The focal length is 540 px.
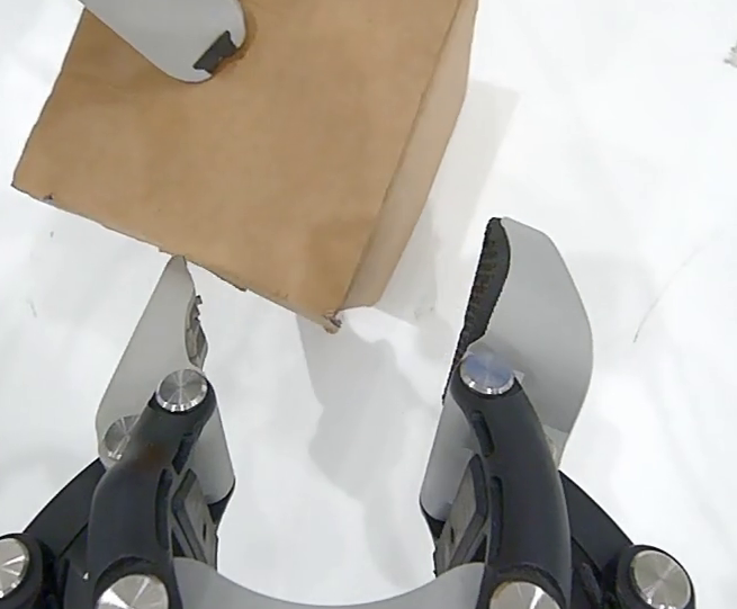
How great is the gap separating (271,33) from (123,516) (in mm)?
95

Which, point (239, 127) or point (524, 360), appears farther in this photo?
point (239, 127)

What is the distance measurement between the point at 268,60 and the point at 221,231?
38 millimetres

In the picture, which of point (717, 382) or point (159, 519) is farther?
point (717, 382)

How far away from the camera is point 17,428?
214mm

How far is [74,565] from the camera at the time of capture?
0.08 meters

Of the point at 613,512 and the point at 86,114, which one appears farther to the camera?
the point at 613,512

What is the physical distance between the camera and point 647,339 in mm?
178

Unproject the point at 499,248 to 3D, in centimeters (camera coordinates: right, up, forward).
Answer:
(2.4, 1.1, 10.8)

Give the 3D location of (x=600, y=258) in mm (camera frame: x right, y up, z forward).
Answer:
(75, 15, 179)

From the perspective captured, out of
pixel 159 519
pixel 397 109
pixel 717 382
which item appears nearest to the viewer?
pixel 159 519

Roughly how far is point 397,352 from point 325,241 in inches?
3.44

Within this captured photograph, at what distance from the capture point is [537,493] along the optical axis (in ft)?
0.24

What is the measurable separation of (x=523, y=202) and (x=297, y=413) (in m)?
0.11

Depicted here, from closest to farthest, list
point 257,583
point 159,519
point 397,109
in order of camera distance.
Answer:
point 159,519 < point 397,109 < point 257,583

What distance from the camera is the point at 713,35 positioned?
0.555ft

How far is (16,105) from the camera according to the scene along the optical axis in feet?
0.68

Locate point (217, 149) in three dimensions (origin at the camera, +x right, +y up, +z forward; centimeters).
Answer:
(-3.5, 3.3, 11.3)

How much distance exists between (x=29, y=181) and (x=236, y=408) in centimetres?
10.7

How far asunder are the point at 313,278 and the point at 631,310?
11.9 centimetres

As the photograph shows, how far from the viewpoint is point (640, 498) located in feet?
0.59

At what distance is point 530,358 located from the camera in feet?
0.30

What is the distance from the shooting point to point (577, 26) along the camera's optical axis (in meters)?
0.17
